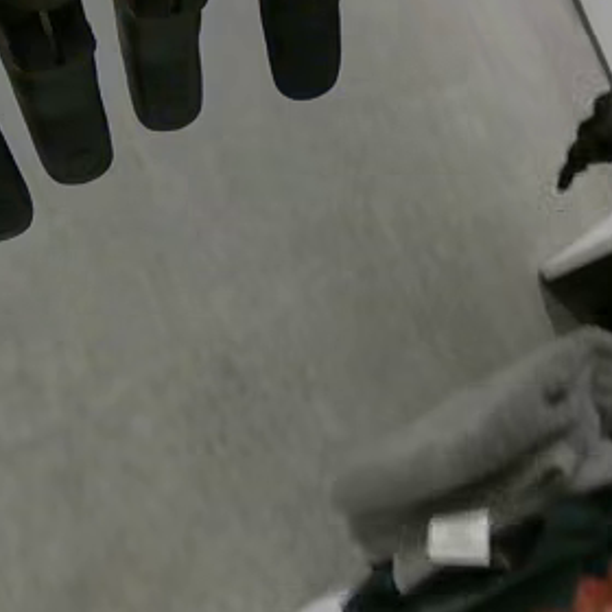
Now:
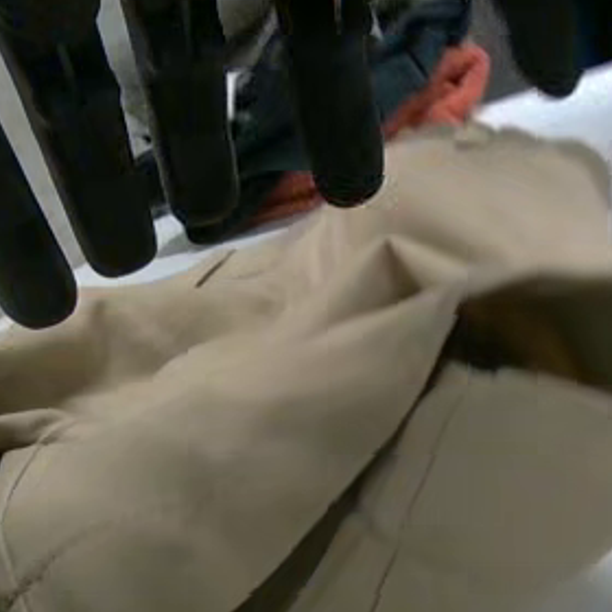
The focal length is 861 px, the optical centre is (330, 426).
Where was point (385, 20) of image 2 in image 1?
out of view
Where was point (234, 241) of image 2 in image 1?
out of view
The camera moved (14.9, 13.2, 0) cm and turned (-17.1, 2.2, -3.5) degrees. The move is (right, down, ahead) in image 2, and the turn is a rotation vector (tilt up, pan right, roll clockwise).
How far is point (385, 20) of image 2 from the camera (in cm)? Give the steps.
Match in image 1: out of view, so can't triangulate
Depth by eye ≈ 59.5 cm
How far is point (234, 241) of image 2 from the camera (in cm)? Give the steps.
Match in image 1: out of view, so can't triangulate
Depth by eye ≈ 64.4 cm
